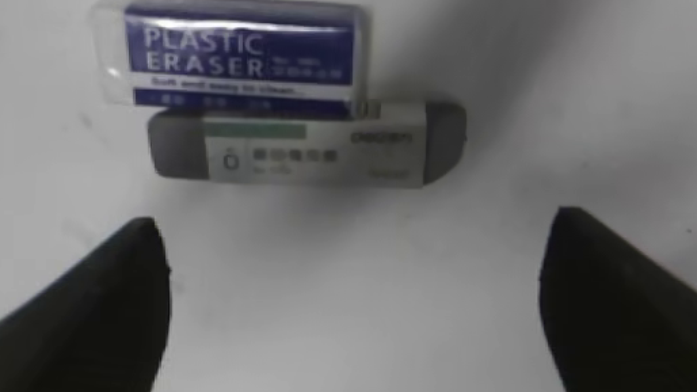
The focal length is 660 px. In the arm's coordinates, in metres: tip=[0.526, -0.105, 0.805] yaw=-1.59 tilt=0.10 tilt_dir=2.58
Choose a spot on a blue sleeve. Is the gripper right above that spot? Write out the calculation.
Blue sleeve: at (236, 54)
Where the gripper would land: (360, 189)
Offset right in the picture: about -0.024 m
Offset up in the picture: about 0.032 m
Picture right, in the arm's axes = (cos(yaw), sin(yaw)) = (cos(-1.59), sin(-1.59)) = (-0.019, -1.000)
Picture up, in the arm's axes = (-sin(yaw), cos(yaw)) = (1.000, -0.019)
Move = offset right * picture right + offset up * picture up = -0.024 * (-0.019, -1.000) + 0.032 * (1.000, -0.019) = (0.032, 0.023) m
New position = tip + move = (0.526, -0.105) + (0.032, 0.023) = (0.558, -0.082) m
Length of the move = sqrt(0.032^2 + 0.023^2) = 0.039 m
Lined up (within 0.02 m)? 0.039 >= 0.02, so no
